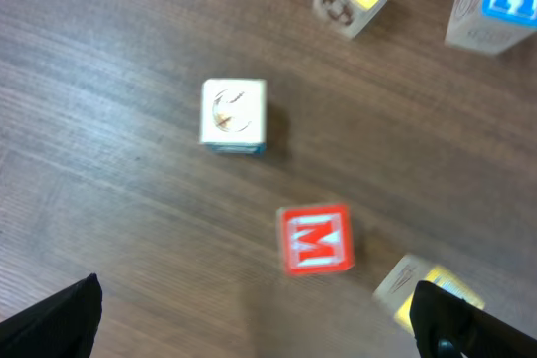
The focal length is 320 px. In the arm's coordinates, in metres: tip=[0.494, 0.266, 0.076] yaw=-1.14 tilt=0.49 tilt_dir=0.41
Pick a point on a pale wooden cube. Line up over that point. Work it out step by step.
Pale wooden cube: at (349, 14)
Where the gripper would land: (255, 251)
Error right in the image ≈ 0.047 m
Error up in the image ≈ 0.125 m
Image right, in the arm's axes = (cos(yaw), sin(yaw)) = (cos(-1.14), sin(-1.14)) = (0.418, -0.909)
Image up, in the arm's axes = (-sin(yaw), cos(yaw)) = (0.909, 0.418)
Move = error right × image right + error up × image up = 0.047 × (0.418, -0.909) + 0.125 × (0.909, 0.418) = (0.133, 0.010) m
New position = tip + move = (0.494, 0.266) + (0.133, 0.010) = (0.627, 0.276) m
Distance to move = √(0.133² + 0.010²) = 0.133 m
Lined up to begin with (within 0.02 m)? 0.133 ≥ 0.02, so no
